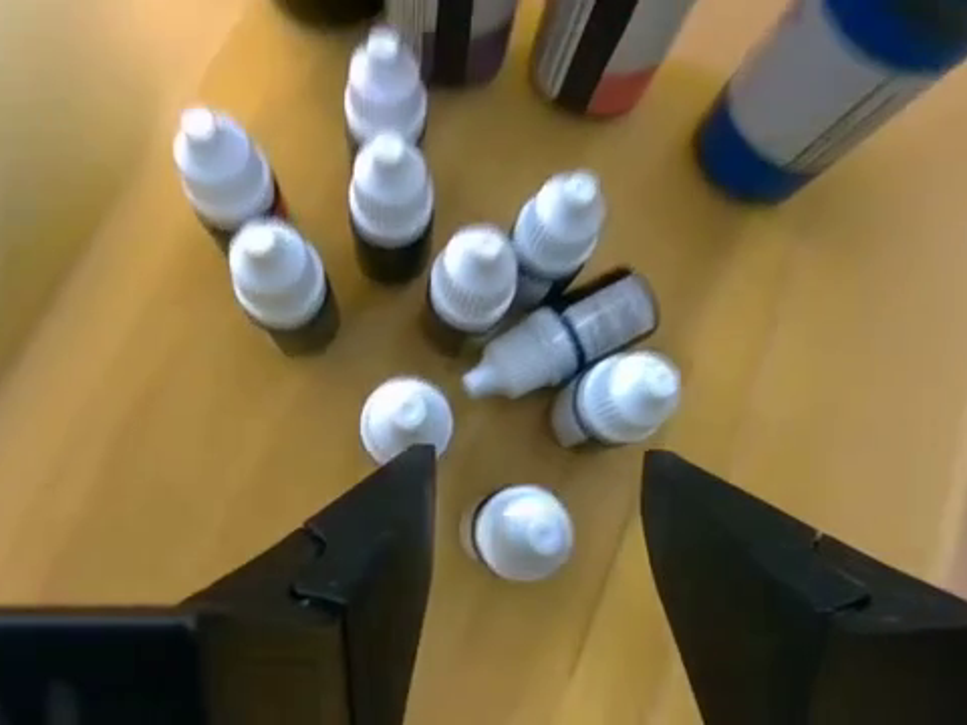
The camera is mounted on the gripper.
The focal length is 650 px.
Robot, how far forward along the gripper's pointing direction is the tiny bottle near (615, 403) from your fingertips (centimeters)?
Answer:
1.8 cm from the fingertips.
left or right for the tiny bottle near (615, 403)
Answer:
Pretty sure it's right.
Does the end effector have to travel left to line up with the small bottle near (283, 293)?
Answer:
yep
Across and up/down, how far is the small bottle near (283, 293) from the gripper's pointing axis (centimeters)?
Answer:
Move 5.0 cm left and 2.7 cm up.
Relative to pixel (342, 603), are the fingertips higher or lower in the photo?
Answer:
In the photo, the fingertips appear higher than pixel (342, 603).
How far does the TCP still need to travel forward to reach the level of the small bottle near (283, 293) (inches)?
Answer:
0.9 in or so.
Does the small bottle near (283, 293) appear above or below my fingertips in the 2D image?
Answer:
In the 2D image, the small bottle near (283, 293) is above the fingertips.
